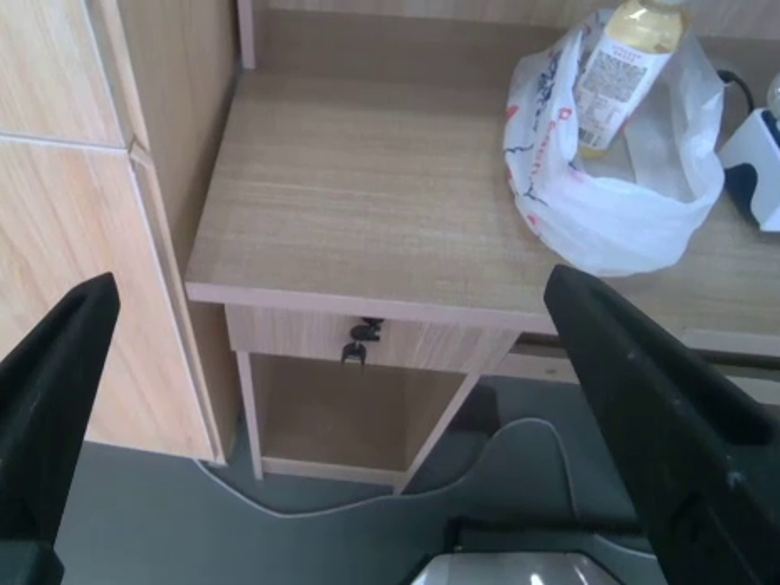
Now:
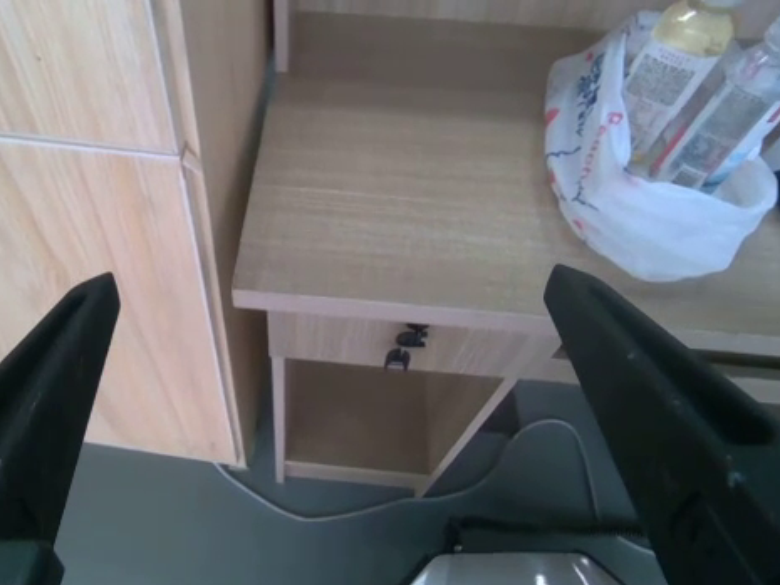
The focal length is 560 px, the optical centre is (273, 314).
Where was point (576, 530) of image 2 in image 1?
[551, 528]
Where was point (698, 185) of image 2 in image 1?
[646, 180]
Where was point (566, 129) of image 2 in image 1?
[524, 126]
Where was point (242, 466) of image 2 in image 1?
[221, 463]
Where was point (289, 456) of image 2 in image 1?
[265, 453]
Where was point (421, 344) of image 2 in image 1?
[376, 338]
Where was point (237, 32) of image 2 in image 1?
[192, 28]
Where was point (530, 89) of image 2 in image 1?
[496, 86]
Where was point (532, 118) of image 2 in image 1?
[496, 114]
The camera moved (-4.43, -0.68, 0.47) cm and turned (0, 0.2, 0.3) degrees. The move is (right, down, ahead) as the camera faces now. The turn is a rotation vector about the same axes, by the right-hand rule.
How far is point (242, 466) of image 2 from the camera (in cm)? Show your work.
Same point in image 1: (221, 463)
Lens distortion: small
Without the rotation = (221, 463) rotated by (0, -0.2, -0.3) degrees = (220, 463)
Disparity in x = 220 - 242 = -22 px
Pixels from centre = 220 - 273 = -53 px
Depth = (focal length · move right - pixels from centre · move ahead) / disparity = (560 · (-4.43) - (-53) · 0.47) / (-22) = (-2480.8 - (-24.91)) / (-22) = -2455.89 / (-22) = 111.6 cm
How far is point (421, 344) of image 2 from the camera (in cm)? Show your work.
Same point in image 1: (376, 338)
Lens distortion: small
Without the rotation = (376, 338) rotated by (0, -0.2, -0.3) degrees = (374, 337)
Disparity in x = 374 - 421 = -47 px
Pixels from centre = 374 - 273 = 101 px
Depth = (focal length · move right - pixels from centre · move ahead) / disparity = (560 · (-4.43) - 101 · 0.47) / (-47) = (-2480.8 - 47.47) / (-47) = -2528.27 / (-47) = 53.8 cm
